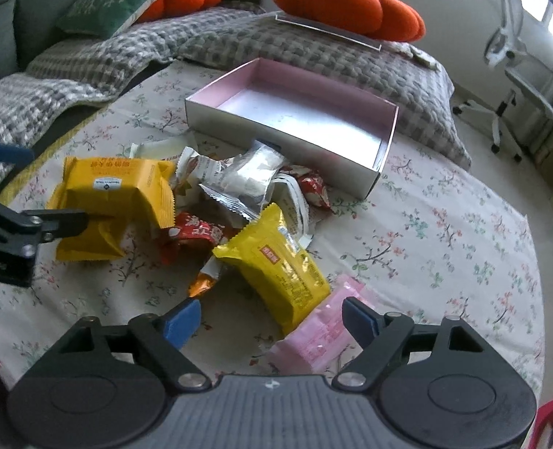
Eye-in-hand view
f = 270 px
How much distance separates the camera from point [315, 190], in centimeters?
Around 26.5 cm
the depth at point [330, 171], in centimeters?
Around 29.2 cm
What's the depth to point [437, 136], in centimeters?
Around 38.7 cm
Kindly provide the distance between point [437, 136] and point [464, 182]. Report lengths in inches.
Around 3.6 in
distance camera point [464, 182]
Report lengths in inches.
Around 14.6 in
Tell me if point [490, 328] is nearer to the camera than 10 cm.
No
